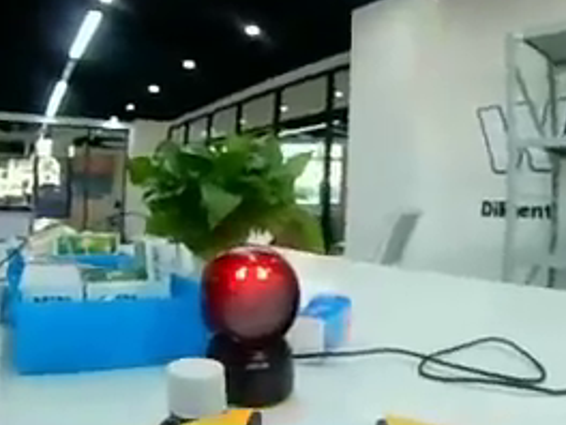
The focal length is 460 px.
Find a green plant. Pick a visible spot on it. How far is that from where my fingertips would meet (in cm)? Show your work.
Where the fingertips would meet: pixel (373, 384), depth ≈ 12.8 cm
Green plant: pixel (215, 192), depth ≈ 70.1 cm
Forward = object depth - fingertip depth = 70.1 - 12.8 = 57.3 cm
Right of the fingertips ≈ -20.1 cm
Down from the fingertips ≈ -6.7 cm
Total distance = sqrt(forward^2 + right^2 + down^2) = sqrt(57.3^2 + (-20.1)^2 + (-6.7)^2) = 61.1 cm
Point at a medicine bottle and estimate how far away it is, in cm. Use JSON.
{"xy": [196, 380], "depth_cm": 18.7}
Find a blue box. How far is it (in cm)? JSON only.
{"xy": [125, 331], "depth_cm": 41.5}
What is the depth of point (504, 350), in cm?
50.9
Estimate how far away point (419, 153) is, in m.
2.909
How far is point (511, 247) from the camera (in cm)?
200.7
